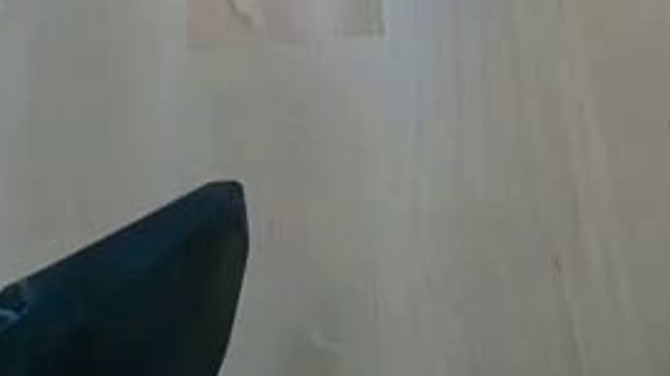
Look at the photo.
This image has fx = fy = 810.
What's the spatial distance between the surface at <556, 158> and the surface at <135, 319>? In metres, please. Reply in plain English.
A straight line from the surface at <556, 158> to the surface at <135, 319> would be 0.10m long.
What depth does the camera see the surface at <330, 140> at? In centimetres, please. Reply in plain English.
The z-distance from the camera to the surface at <330, 140> is 17cm.
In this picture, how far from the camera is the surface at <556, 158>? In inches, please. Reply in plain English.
Looking through the camera, the surface at <556, 158> is about 6in away.
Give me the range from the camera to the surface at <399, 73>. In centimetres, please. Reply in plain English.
From the lens, the surface at <399, 73> is about 17cm away.
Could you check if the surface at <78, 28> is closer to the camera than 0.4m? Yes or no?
Yes.
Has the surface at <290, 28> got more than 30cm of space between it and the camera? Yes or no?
No.
